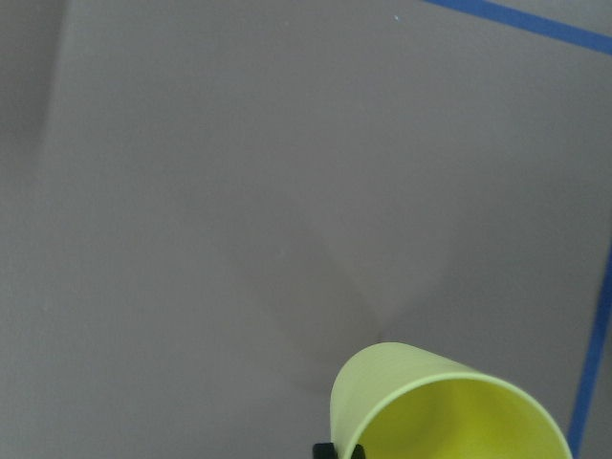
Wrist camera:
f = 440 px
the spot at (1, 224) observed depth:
23.2 centimetres
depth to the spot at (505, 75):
26.9 centimetres
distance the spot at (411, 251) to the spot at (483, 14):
14.8 centimetres
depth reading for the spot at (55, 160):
23.5 centimetres
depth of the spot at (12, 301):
23.4 centimetres
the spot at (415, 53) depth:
26.1 centimetres
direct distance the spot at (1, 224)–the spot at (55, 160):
4.4 centimetres
